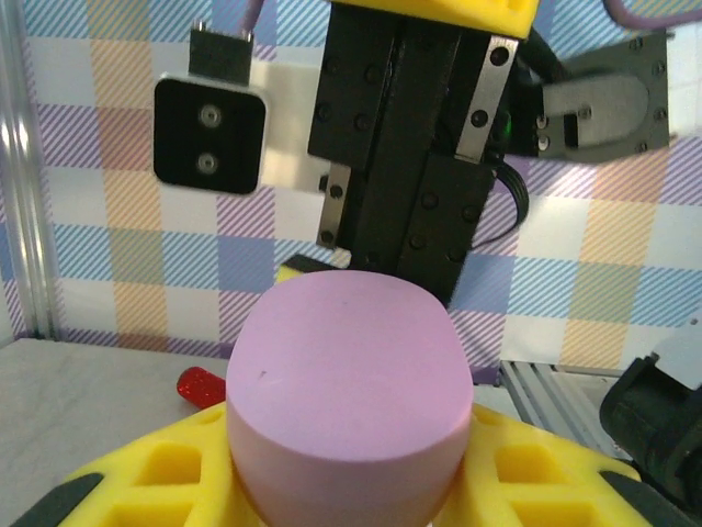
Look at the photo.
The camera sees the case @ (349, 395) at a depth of 6 cm.
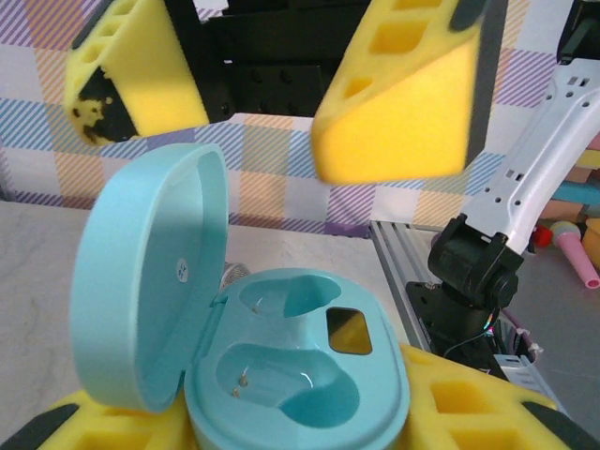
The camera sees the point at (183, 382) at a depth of 6 cm.
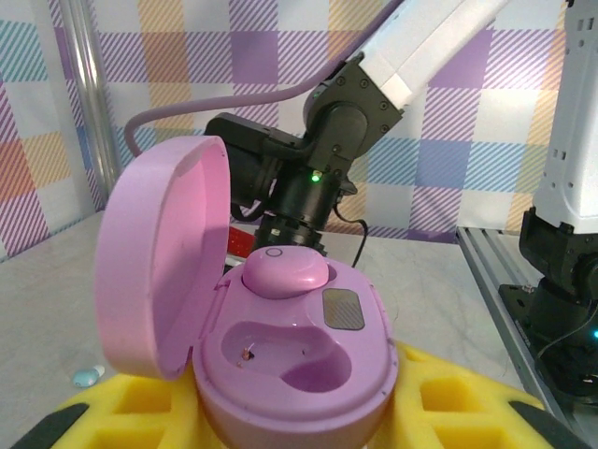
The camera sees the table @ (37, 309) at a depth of 45 cm.
